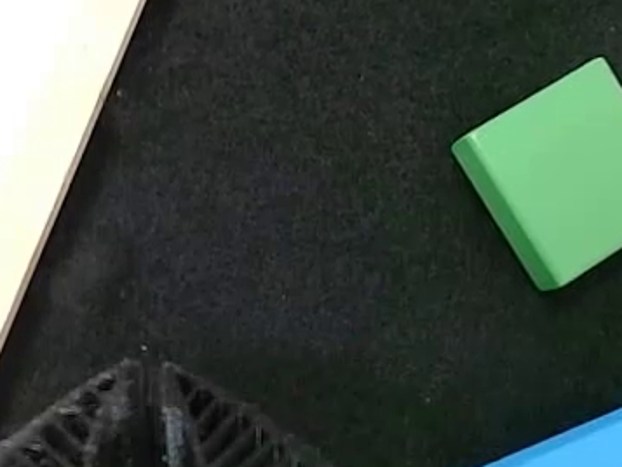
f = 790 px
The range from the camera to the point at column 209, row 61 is 6.3 in.
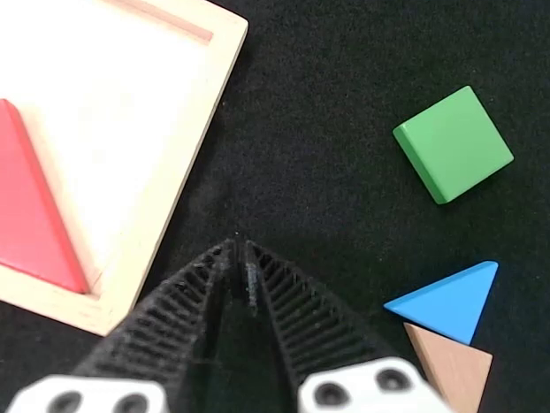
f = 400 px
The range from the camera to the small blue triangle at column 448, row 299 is 6.1 in.
